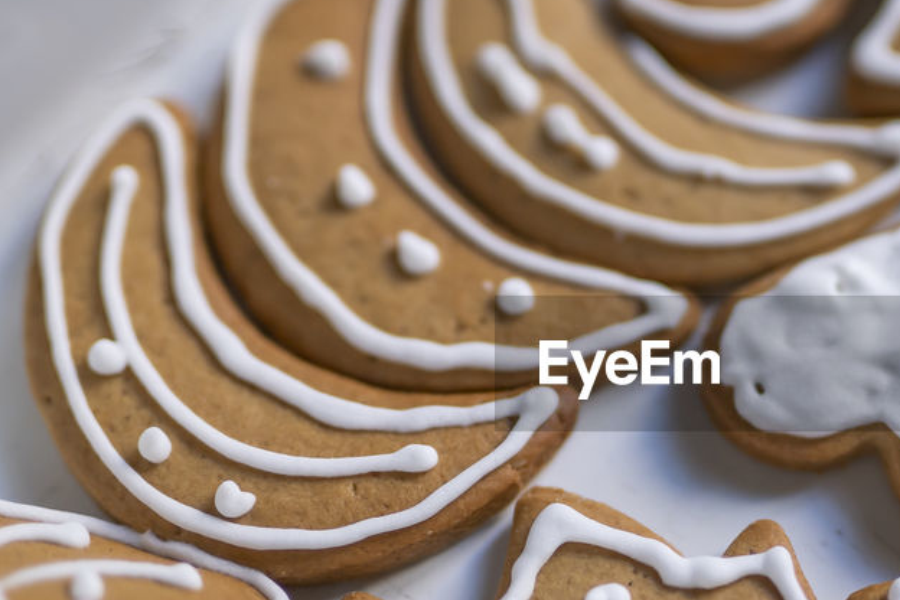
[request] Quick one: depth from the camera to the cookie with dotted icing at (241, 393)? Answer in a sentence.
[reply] I'd estimate 27.2 cm.
